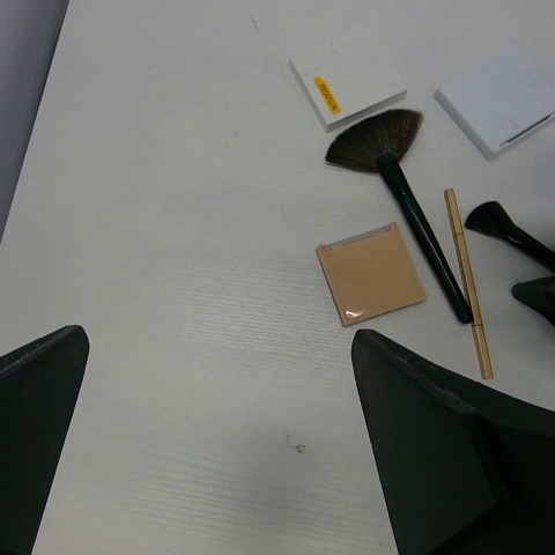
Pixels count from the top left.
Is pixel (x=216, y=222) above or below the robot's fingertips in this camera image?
above

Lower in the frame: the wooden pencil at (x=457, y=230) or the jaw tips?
the jaw tips

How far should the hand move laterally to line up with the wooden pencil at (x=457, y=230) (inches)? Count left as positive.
-7

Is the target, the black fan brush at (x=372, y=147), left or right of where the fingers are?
right

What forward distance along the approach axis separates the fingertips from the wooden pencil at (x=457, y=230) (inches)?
7

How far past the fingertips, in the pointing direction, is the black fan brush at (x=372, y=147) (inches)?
10

